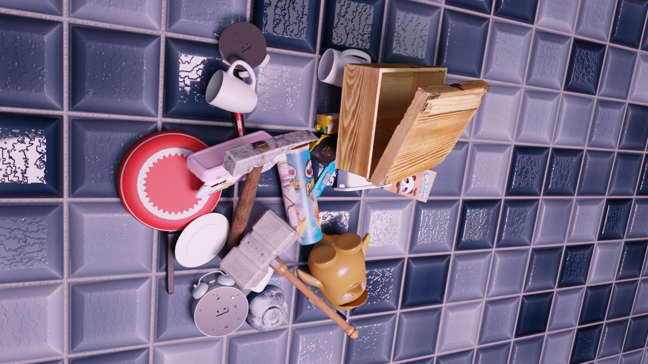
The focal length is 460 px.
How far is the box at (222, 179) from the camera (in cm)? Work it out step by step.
Edge pixels: (186, 166), (271, 135)
Actual size ≈ 18.6 cm
Size in pixels = √((271 − 186)² + (166 − 135)²) = 90 px
Depth = focal length × actual size / size in pixels = 460 × 18.6 / 90 = 95.1 cm
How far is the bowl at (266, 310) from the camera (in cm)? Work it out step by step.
Edge pixels: (267, 284), (267, 330)
Actual size ≈ 11.0 cm
Size in pixels = 330 − 284 = 46 px
Depth = focal length × actual size / size in pixels = 460 × 11.0 / 46 = 110.0 cm
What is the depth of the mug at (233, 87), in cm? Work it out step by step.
Edge pixels: (237, 59), (237, 113)
Actual size ≈ 10.9 cm
Size in pixels = 113 − 59 = 54 px
Depth = focal length × actual size / size in pixels = 460 × 10.9 / 54 = 92.9 cm
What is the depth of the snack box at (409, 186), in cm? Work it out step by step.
Edge pixels: (383, 186), (427, 200)
Actual size ≈ 12.1 cm
Size in pixels = √((427 − 383)² + (200 − 186)²) = 46 px
Depth = focal length × actual size / size in pixels = 460 × 12.1 / 46 = 121.0 cm
